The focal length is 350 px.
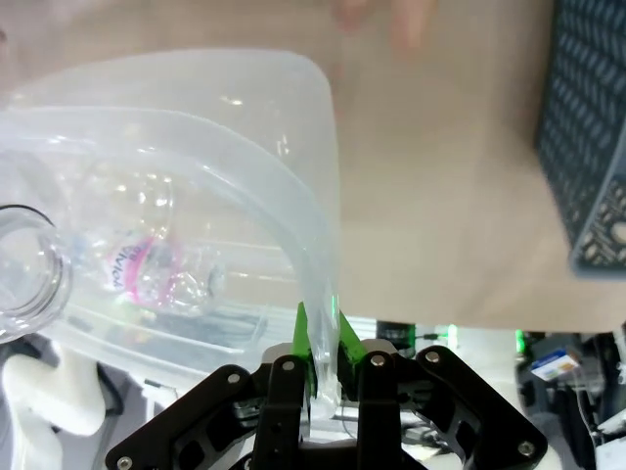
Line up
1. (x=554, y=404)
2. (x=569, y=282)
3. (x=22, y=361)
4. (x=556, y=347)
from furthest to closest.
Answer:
(x=554, y=404) > (x=556, y=347) > (x=22, y=361) > (x=569, y=282)

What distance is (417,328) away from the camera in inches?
25.53

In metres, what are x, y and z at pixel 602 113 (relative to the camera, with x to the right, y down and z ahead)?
(0.161, -0.072, 0.141)

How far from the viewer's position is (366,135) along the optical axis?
0.285m

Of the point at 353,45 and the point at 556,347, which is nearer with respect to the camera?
the point at 353,45

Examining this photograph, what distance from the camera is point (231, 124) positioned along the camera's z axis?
0.273 metres

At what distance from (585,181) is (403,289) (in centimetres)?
27.4

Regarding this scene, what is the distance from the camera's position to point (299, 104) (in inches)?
10.36

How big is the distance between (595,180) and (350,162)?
0.201 meters

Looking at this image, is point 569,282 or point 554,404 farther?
point 554,404

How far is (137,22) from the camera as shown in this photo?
0.232 metres

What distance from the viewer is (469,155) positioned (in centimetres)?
28.0

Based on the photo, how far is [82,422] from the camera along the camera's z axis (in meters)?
0.510

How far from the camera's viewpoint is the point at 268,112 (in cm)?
26.6

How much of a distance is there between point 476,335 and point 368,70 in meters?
0.503

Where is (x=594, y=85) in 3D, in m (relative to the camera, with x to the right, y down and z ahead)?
(0.164, -0.092, 0.146)

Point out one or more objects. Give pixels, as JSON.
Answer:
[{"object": "pink-labelled bottle", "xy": [147, 274]}]

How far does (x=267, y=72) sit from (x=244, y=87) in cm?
2.2
